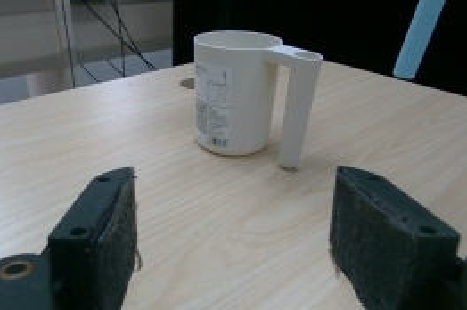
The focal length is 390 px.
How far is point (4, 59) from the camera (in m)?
1.413
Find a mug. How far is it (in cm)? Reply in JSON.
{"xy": [239, 56], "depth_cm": 30.2}
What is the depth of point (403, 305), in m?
0.072
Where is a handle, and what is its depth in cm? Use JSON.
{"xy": [284, 56], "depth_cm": 29.1}
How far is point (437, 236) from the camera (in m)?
0.067
